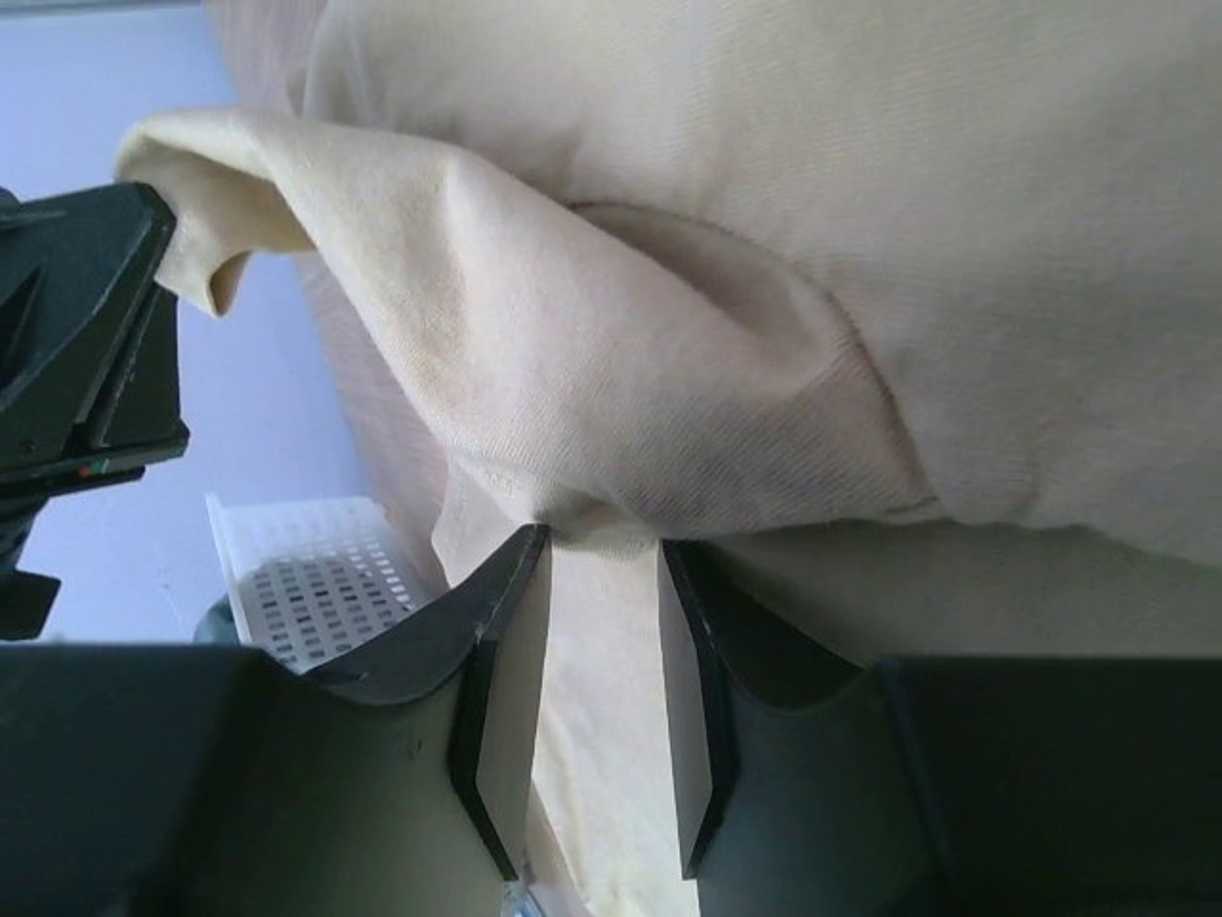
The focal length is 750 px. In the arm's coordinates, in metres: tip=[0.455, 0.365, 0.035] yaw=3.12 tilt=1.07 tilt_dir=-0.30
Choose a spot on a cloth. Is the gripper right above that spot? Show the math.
Cloth: pixel (825, 287)
Going straight down, the gripper lands at: (599, 548)
Gap right in the image ≈ 0.037 m
Gap up in the image ≈ 0.068 m
Image right, in the arm's axes = (cos(yaw), sin(yaw)) = (cos(3.12), sin(3.12)) = (-1.000, 0.022)
Image up, in the arm's axes = (-sin(yaw), cos(yaw)) = (-0.022, -1.000)
Move = gap right * image right + gap up * image up = 0.037 * (-1.000, 0.022) + 0.068 * (-0.022, -1.000) = (-0.038, -0.067) m
Target = tip + move = (0.455, 0.365) + (-0.038, -0.067) = (0.417, 0.298) m
Distance to move = sqrt((-0.038)^2 + (-0.067)^2) = 0.077 m
Lined up (within 0.02 m)? 0.077 >= 0.02, so no
